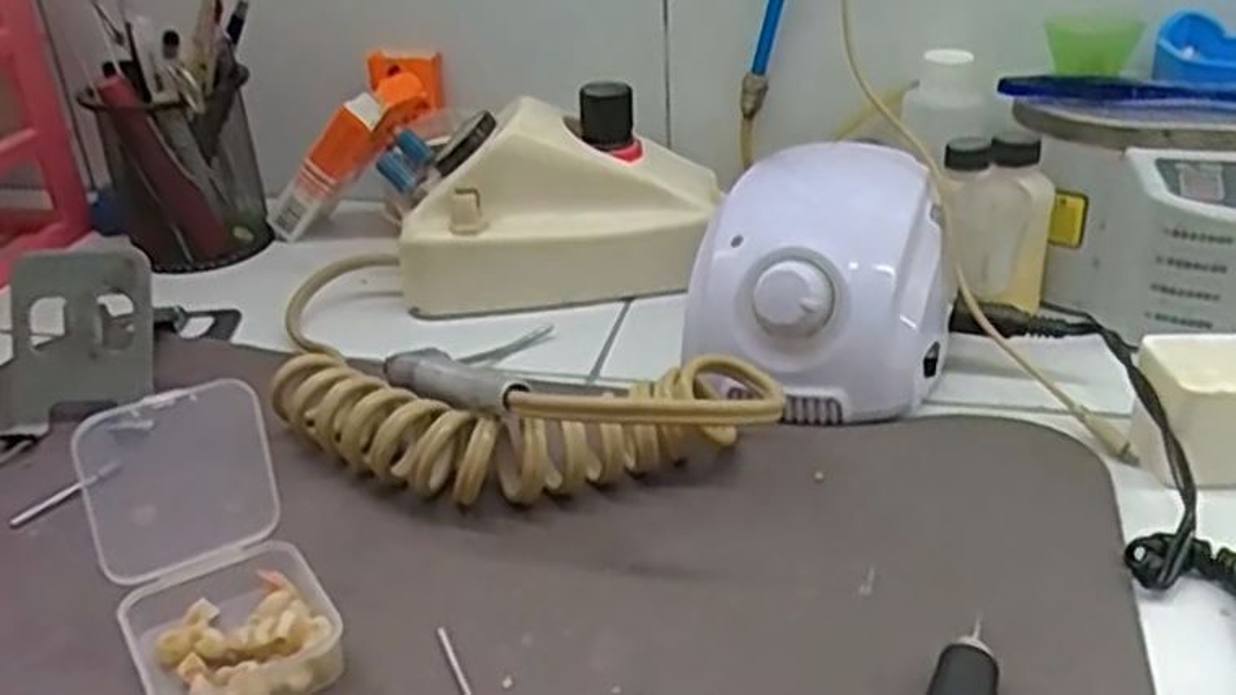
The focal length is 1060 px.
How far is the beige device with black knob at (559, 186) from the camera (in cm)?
54.4
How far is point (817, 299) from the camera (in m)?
0.427
